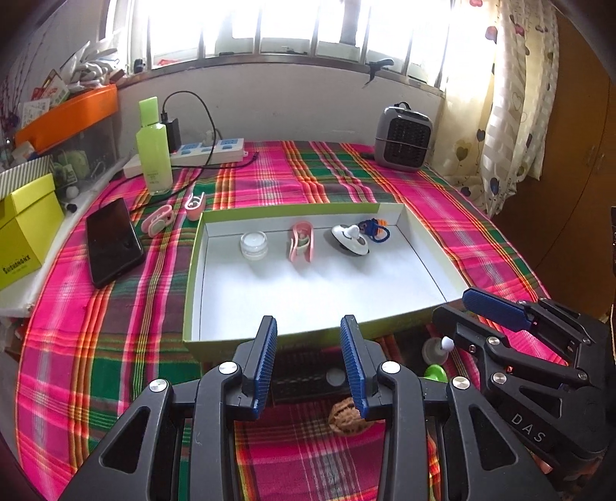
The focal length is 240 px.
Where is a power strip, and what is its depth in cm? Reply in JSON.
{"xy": [208, 150], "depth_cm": 37.9}
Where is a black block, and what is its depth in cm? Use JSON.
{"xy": [308, 376], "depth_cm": 14.0}
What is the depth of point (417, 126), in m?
0.377
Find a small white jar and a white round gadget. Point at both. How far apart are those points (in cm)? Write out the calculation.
Small white jar: pixel (253, 244), depth ≈ 22.2 cm
White round gadget: pixel (350, 239), depth ≈ 23.5 cm
Difference in the image plane ≈ 9.5 cm
Depth difference = 23.5 - 22.2 = 1.3 cm
Total distance = √(difference in the image plane² + depth difference²) = √(9.5² + 1.3²) = 9.6 cm
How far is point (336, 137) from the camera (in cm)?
59.7
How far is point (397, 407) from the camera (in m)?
0.057
